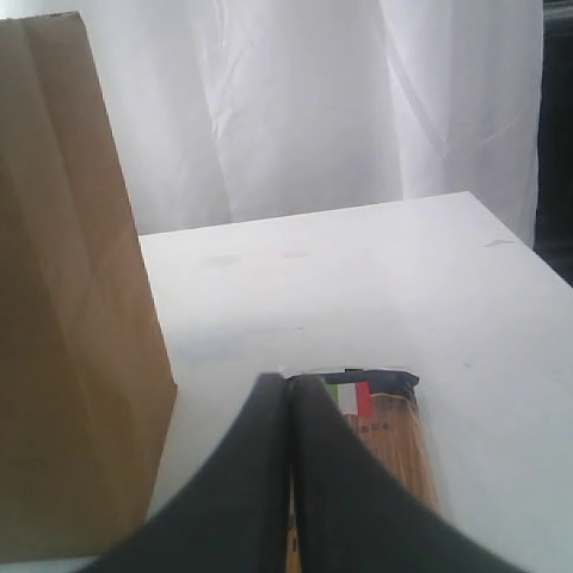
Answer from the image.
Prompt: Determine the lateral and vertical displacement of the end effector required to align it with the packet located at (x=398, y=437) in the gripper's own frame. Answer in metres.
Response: Right by 0.068 metres and down by 0.142 metres.

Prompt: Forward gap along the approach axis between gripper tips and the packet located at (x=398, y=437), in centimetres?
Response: 18.6 centimetres.

